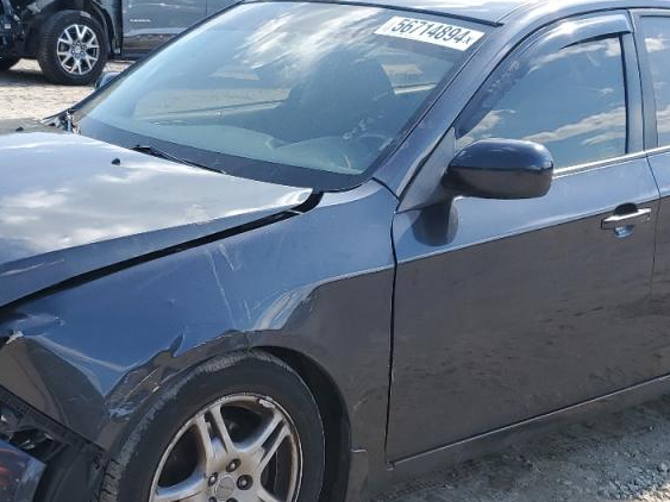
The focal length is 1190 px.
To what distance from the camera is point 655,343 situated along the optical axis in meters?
4.31

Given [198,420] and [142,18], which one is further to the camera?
[142,18]

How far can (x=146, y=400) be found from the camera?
2.84 metres

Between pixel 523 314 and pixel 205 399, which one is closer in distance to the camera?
pixel 205 399

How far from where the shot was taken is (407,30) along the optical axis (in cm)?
407

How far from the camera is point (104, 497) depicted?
2826 mm

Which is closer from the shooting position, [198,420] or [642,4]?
[198,420]

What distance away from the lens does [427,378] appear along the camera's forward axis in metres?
3.52

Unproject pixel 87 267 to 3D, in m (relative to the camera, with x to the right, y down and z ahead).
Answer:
(-0.61, 0.04, 2.88)

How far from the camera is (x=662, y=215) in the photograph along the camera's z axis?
4201mm

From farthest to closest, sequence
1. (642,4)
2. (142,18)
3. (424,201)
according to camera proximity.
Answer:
(142,18) > (642,4) > (424,201)

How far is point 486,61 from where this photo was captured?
383 centimetres

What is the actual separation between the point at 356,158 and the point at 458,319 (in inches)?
22.4

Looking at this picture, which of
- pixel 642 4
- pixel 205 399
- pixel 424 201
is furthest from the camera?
pixel 642 4

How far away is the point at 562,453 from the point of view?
4.59 metres

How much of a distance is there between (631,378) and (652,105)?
3.20 feet

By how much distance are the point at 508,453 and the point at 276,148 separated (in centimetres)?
159

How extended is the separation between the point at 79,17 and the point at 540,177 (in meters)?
11.1

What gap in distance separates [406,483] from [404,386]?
20.9 inches

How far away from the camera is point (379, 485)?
3.50 m

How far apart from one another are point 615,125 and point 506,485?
1312 millimetres

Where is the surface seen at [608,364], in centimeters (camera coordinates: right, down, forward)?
(93, 39, 414)

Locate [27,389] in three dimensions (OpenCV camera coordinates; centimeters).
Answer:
(-72, 32, 273)
